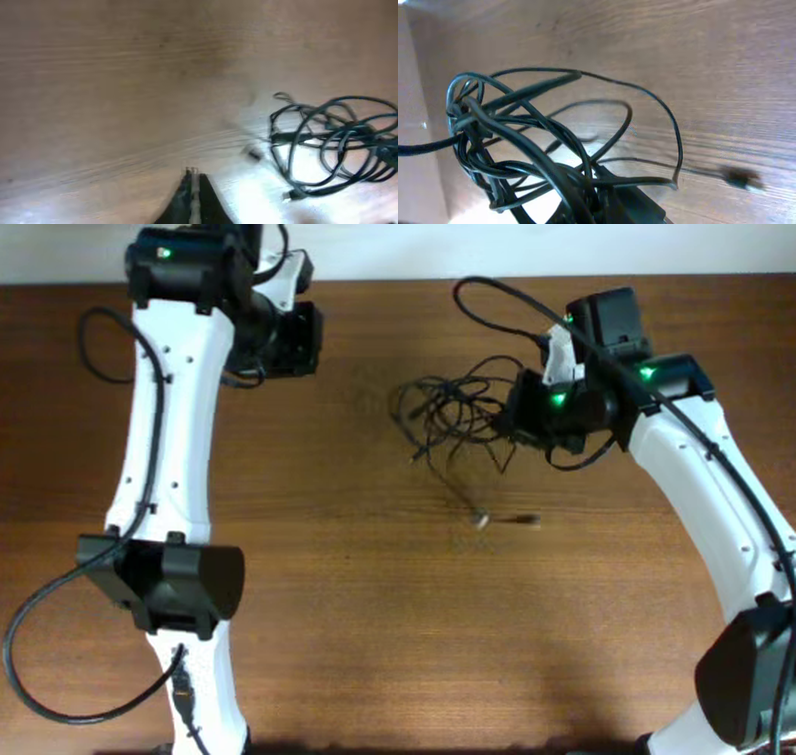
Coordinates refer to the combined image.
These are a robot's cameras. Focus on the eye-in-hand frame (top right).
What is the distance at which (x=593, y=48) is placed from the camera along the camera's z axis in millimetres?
291

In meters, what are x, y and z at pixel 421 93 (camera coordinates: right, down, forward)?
(-0.631, -0.065, 0.727)

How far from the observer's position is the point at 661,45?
0.779ft

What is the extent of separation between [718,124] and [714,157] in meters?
0.038

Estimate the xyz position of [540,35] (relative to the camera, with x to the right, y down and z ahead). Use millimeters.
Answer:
(-94, -131, 346)

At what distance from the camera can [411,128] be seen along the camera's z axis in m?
0.706

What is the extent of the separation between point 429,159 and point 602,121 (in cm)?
79.2

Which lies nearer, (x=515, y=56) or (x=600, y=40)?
(x=600, y=40)

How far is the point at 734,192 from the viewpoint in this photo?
0.717 ft

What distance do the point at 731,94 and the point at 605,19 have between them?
178mm

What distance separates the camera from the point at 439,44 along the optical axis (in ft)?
1.925

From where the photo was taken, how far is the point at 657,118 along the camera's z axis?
0.254 meters

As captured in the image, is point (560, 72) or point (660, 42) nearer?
point (660, 42)

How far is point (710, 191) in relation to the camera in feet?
0.762

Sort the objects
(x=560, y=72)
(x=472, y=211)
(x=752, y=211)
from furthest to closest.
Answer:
(x=472, y=211) > (x=560, y=72) > (x=752, y=211)

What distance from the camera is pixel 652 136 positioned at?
262mm

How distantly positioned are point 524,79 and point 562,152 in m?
0.160
